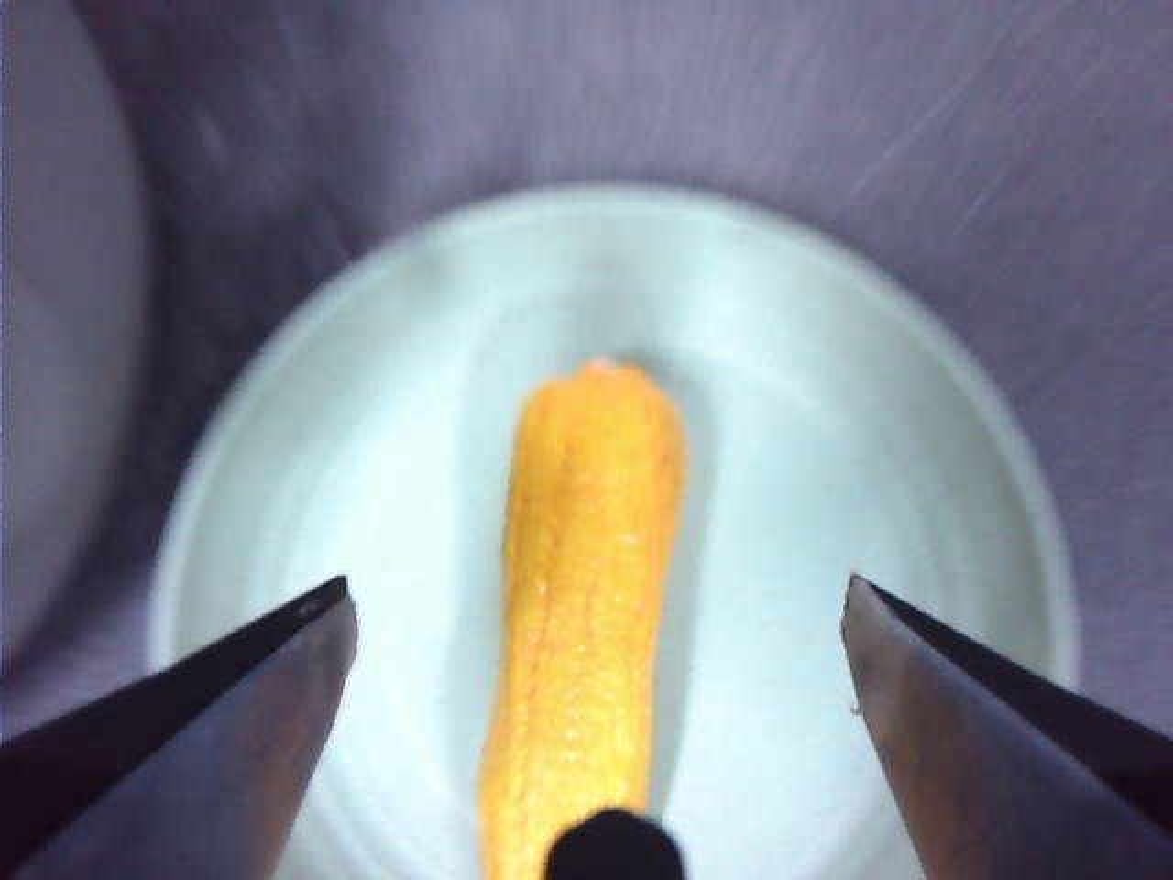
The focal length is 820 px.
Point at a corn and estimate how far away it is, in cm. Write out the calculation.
Pixel: (589, 604)
Endpoints: (503, 616), (657, 633)
Apparent size = sqrt((657 - 503)^2 + (633 - 616)^2) = 155 px
True size ≈ 3.3 cm
Distance from the camera = focal length * true size / apparent size = 820 * 3.3 / 155 = 17.5 cm
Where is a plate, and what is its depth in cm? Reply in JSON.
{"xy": [862, 367], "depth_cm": 20.0}
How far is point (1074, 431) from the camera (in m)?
0.214
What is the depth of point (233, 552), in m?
0.197
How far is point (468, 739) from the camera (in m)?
0.203
